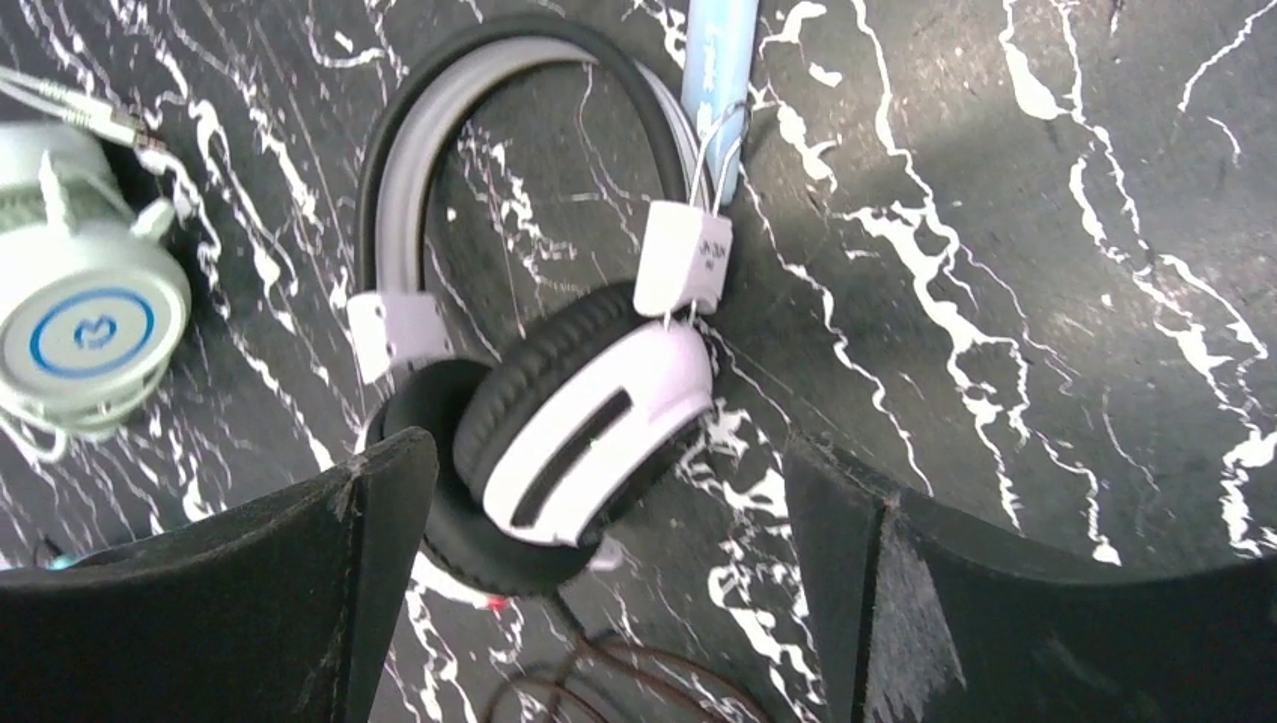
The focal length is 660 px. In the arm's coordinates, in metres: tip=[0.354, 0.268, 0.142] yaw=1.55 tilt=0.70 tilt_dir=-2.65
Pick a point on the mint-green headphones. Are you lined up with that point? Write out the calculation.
Mint-green headphones: at (83, 324)
Where the gripper would land if lowered vertically: (687, 373)
Error right in the image ≈ -0.302 m
Error up in the image ≈ -0.006 m, after correcting for the viewing angle (in raw pixels, the point is above the landing spot)
Image right, in the arm's axes = (cos(yaw), sin(yaw)) = (cos(1.55), sin(1.55)) = (0.021, 1.000)
Image up, in the arm's axes = (-sin(yaw), cos(yaw)) = (-1.000, 0.021)
Move = error right · image right + error up · image up = -0.302 · (0.021, 1.000) + (-0.006) · (-1.000, 0.021) = (0.000, -0.302) m
Target = tip + move = (0.354, 0.268) + (0.000, -0.302) = (0.354, -0.034) m
Distance to move = √(0.000² + (-0.302)²) = 0.302 m
Lined up (within 0.02 m)? 0.302 ≥ 0.02, so no
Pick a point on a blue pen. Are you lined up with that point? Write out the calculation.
Blue pen: at (720, 76)
Where the gripper would land if lowered vertically: (687, 373)
Error right in the image ≈ -0.006 m, after correcting for the viewing angle (in raw pixels, the point is right of the landing spot)
Error up in the image ≈ 0.094 m
Image right, in the arm's axes = (cos(yaw), sin(yaw)) = (cos(1.55), sin(1.55)) = (0.021, 1.000)
Image up, in the arm's axes = (-sin(yaw), cos(yaw)) = (-1.000, 0.021)
Move = error right · image right + error up · image up = -0.006 · (0.021, 1.000) + 0.094 · (-1.000, 0.021) = (-0.094, -0.004) m
Target = tip + move = (0.354, 0.268) + (-0.094, -0.004) = (0.260, 0.264) m
Distance to move = √((-0.094)² + (-0.004)²) = 0.094 m
Lined up (within 0.02 m)? 0.094 ≥ 0.02, so no
